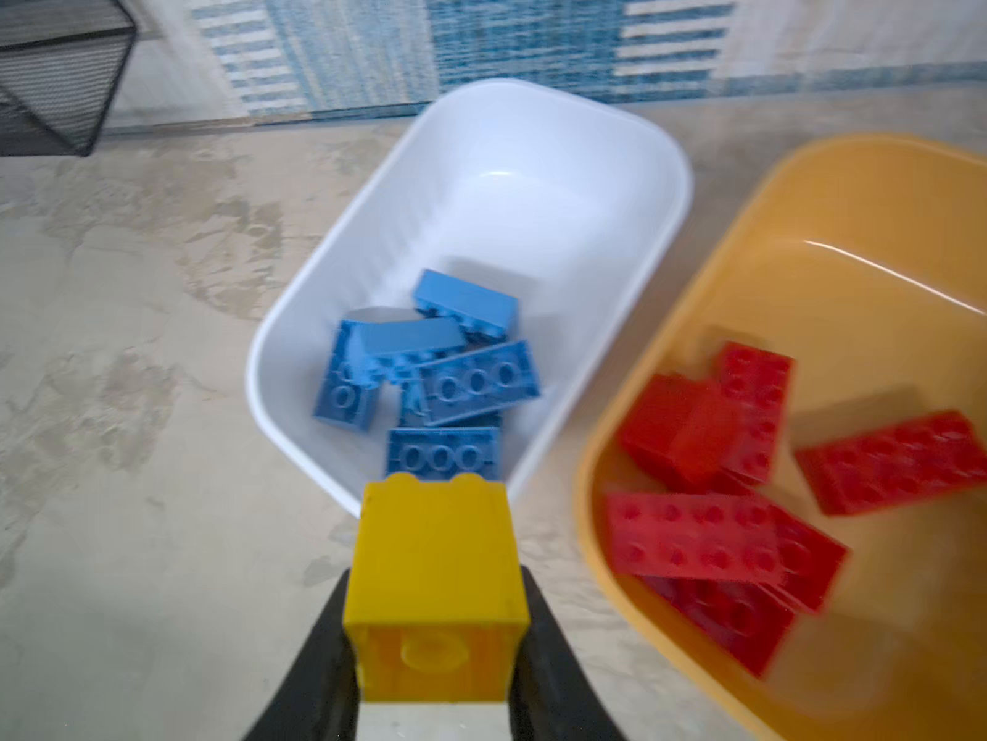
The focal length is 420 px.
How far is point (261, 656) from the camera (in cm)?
23.9
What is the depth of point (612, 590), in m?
0.159
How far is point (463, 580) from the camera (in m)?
0.072
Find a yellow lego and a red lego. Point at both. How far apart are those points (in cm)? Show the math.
Yellow lego: pixel (437, 613), depth ~ 6.8 cm
Red lego: pixel (922, 459), depth ~ 18.8 cm
Difference in the image plane ~ 22.1 cm
Depth difference = 18.8 - 6.8 = 12.0 cm
Total distance = sqrt(difference in the image plane**2 + depth difference**2) = sqrt(22.1**2 + 12.0**2) = 25.1 cm
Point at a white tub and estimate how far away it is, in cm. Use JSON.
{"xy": [527, 191], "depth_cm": 29.8}
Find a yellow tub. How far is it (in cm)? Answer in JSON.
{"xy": [868, 268], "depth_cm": 23.3}
